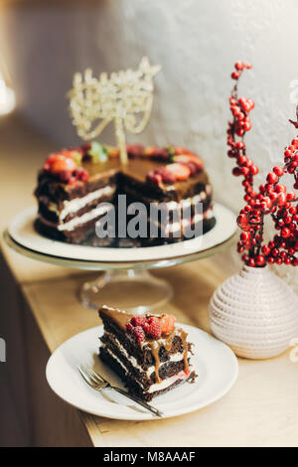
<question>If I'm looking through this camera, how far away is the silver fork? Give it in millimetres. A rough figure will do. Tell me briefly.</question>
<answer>Somewhere near 948 mm.</answer>
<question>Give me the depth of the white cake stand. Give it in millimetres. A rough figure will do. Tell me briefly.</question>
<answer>Roughly 1066 mm.</answer>
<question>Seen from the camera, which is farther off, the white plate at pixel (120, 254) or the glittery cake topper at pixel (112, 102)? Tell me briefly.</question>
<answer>It would be the glittery cake topper.</answer>
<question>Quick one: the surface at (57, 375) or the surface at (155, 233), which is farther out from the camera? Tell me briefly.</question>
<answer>The surface at (155, 233) is more distant.</answer>
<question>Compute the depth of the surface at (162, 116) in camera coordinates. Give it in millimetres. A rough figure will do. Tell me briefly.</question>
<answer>Roughly 1406 mm from the viewpoint.</answer>
